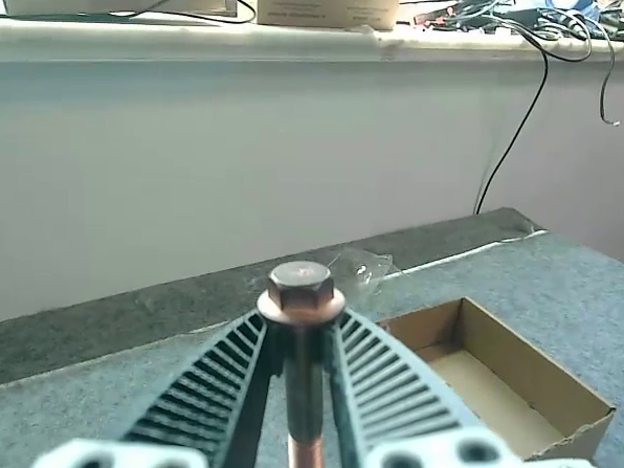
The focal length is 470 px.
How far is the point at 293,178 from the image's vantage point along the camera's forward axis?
0.566m

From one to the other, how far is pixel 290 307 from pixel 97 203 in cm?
40.8

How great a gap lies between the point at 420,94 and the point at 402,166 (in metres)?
0.097

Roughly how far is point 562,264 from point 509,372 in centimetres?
30.5

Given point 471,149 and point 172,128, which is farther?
point 471,149

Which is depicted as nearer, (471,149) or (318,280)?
(318,280)

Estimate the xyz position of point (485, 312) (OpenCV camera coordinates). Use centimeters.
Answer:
(15.4, 7.0, 41.9)

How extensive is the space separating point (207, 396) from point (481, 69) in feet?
2.207

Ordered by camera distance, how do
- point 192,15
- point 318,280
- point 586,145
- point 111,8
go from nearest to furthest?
point 318,280
point 111,8
point 192,15
point 586,145

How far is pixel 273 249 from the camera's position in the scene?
591 millimetres

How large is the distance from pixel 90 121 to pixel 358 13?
1.038 ft

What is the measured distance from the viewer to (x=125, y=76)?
0.429 m

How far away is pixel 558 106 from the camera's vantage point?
77.1 centimetres

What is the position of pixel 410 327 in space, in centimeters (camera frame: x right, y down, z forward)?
(9.0, 8.5, 43.1)

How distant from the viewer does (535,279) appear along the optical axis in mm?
601

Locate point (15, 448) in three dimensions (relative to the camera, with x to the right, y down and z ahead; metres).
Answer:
(-0.211, 0.153, 0.335)

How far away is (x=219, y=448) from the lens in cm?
8.0

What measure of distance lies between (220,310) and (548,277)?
41.4 cm

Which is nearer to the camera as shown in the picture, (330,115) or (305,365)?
(305,365)

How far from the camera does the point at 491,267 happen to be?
62.3 cm

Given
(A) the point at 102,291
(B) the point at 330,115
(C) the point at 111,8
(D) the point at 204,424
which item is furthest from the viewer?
(B) the point at 330,115

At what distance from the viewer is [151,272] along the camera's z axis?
518 mm

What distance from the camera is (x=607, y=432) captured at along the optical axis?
380 mm
